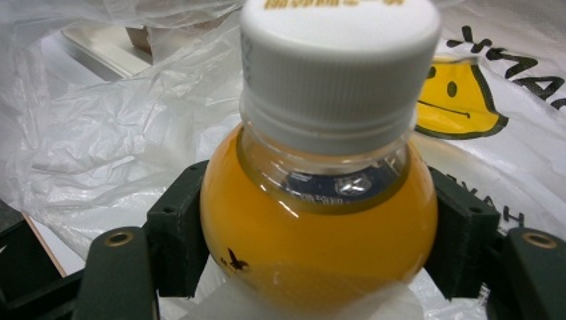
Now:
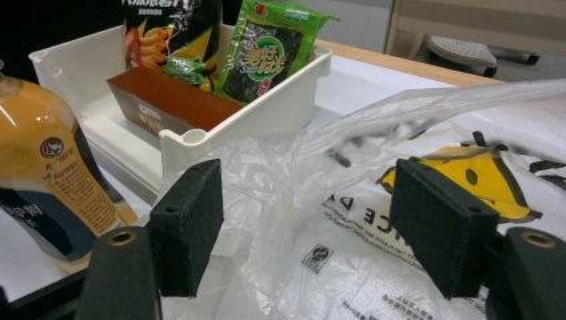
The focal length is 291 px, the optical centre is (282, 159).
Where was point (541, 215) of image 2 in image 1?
[506, 121]
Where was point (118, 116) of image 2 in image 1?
[126, 44]
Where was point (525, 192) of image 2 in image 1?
[494, 96]
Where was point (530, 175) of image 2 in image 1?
[500, 81]
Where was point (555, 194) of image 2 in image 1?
[520, 97]
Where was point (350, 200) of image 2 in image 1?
hidden
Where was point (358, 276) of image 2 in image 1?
hidden
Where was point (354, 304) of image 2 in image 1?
hidden
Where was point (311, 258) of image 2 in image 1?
hidden
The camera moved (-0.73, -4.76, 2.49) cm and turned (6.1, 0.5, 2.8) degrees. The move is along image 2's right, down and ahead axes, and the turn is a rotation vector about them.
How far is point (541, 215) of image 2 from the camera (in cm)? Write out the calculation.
In image 1: (506, 121)
Lens distortion: small
With the camera's turn undone = (506, 121) rotated by (-6.1, -0.5, -2.8) degrees = (498, 142)
Disparity in y = 142 - 215 = -73 px
Pixels from centre = 142 - 159 = -17 px
Depth = (focal length * move down - pixels from centre * move ahead) / disparity = (291 * (-4.76) - (-17) * 2.49) / (-73) = (-1385.16 - (-42.33)) / (-73) = -1342.83 / (-73) = 18.4 cm
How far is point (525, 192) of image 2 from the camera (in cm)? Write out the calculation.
In image 1: (494, 96)
Lens distortion: small
With the camera's turn undone = (494, 96) rotated by (-6.1, -0.5, -2.8) degrees = (484, 118)
Disparity in y = 118 - 192 = -74 px
Pixels from centre = 118 - 159 = -41 px
Depth = (focal length * move down - pixels from centre * move ahead) / disparity = (291 * (-4.76) - (-41) * 2.49) / (-74) = (-1385.16 - (-102.09)) / (-74) = -1283.07 / (-74) = 17.3 cm
